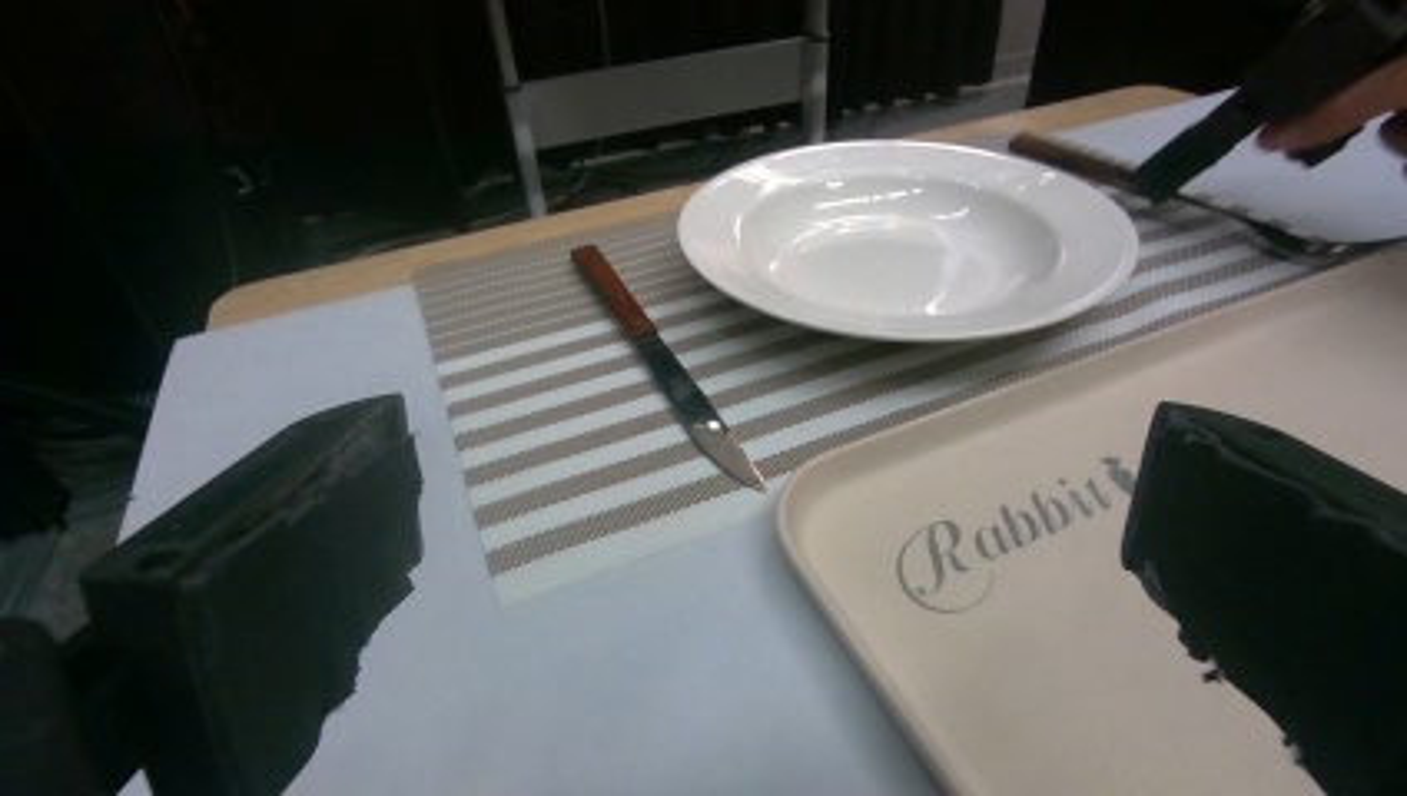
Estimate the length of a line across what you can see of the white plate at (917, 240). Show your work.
Physical size ≈ 20.5 cm
Opposite edges: (681, 242), (1136, 242)
Size in the image = 1136 - 681 = 455 px
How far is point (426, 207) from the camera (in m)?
1.671
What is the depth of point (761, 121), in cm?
230.2
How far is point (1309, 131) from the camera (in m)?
0.320
